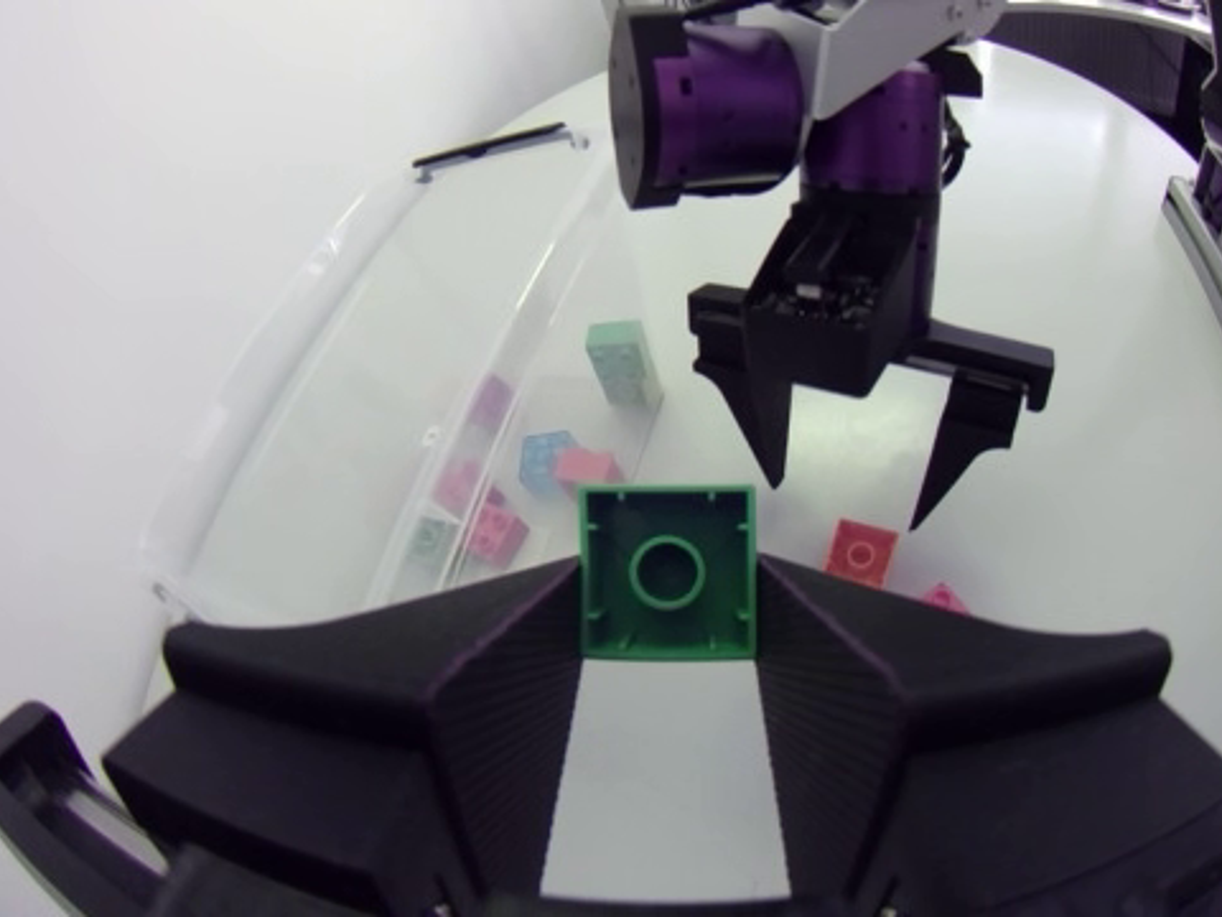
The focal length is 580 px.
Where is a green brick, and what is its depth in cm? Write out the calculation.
Location: (668, 571)
Endpoints: (667, 487), (667, 661)
Apparent span = 661 - 487 = 174 px
Actual span ≈ 3.2 cm
Distance = focal length * actual span / apparent span = 580 * 3.2 / 174 = 10.7 cm
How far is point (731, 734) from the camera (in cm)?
24.7
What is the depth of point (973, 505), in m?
0.281
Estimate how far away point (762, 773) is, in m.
0.232
